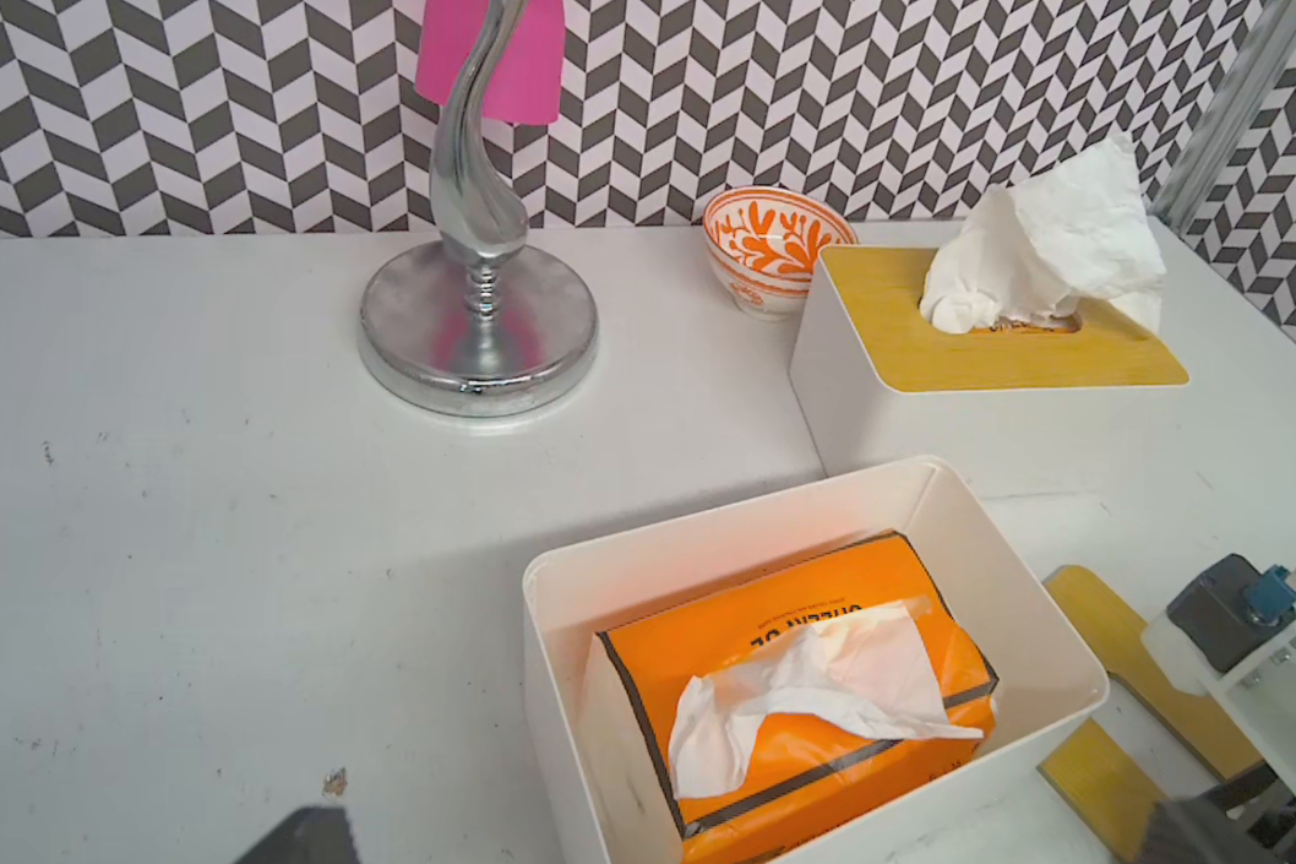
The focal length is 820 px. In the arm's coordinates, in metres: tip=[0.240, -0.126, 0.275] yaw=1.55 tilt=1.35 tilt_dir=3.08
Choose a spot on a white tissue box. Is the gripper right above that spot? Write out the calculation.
White tissue box: at (617, 576)
Going straight down, the gripper lands: below the image
Gap right in the image ~ -0.003 m
Gap up in the image ~ 0.175 m
Image right, in the arm's axes = (cos(yaw), sin(yaw)) = (cos(1.55), sin(1.55)) = (0.021, 1.000)
Image up, in the arm's axes = (-sin(yaw), cos(yaw)) = (-1.000, 0.021)
Move = gap right * image right + gap up * image up = -0.003 * (0.021, 1.000) + 0.175 * (-1.000, 0.021) = (-0.175, 0.001) m
New position = tip + move = (0.240, -0.126) + (-0.175, 0.001) = (0.065, -0.125) m
Length of the move = sqrt((-0.175)**2 + 0.001**2) = 0.175 m
Lined up (within 0.02 m)? 0.175 >= 0.02, so no
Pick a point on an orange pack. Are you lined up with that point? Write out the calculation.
Orange pack: at (822, 776)
Going straight down, the gripper lands: below the image
Gap right in the image ~ 0.080 m
Gap up in the image ~ 0.103 m
Image right, in the arm's axes = (cos(yaw), sin(yaw)) = (cos(1.55), sin(1.55)) = (0.021, 1.000)
Image up, in the arm's axes = (-sin(yaw), cos(yaw)) = (-1.000, 0.021)
Move = gap right * image right + gap up * image up = 0.080 * (0.021, 1.000) + 0.103 * (-1.000, 0.021) = (-0.101, 0.082) m
New position = tip + move = (0.240, -0.126) + (-0.101, 0.082) = (0.139, -0.044) m
Length of the move = sqrt((-0.101)**2 + 0.082**2) = 0.130 m
Lined up (within 0.02 m)? 0.130 >= 0.02, so no
